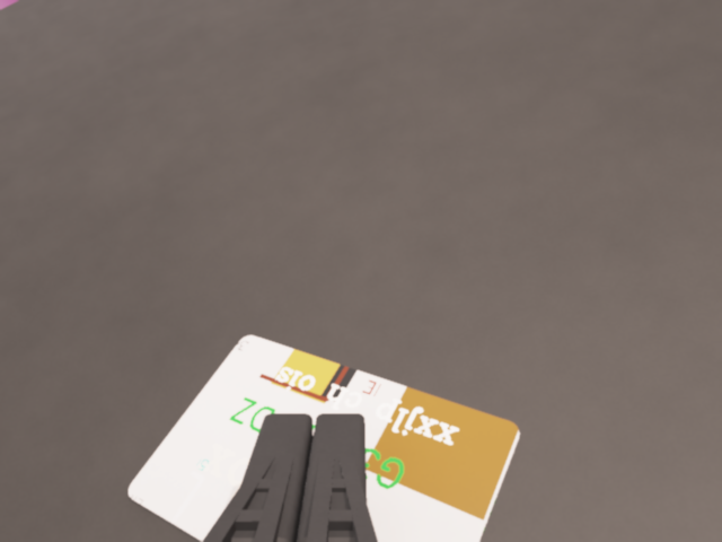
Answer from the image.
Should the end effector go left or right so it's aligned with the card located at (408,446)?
Right.
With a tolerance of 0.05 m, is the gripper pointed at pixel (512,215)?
No.
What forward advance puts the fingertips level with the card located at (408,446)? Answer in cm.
Around 0.8 cm forward.
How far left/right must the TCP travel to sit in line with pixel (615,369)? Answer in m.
Around 0.071 m to the right.
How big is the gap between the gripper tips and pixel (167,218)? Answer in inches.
It measures 5.5 in.
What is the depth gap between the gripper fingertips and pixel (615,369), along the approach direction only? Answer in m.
That'd be 0.013 m.
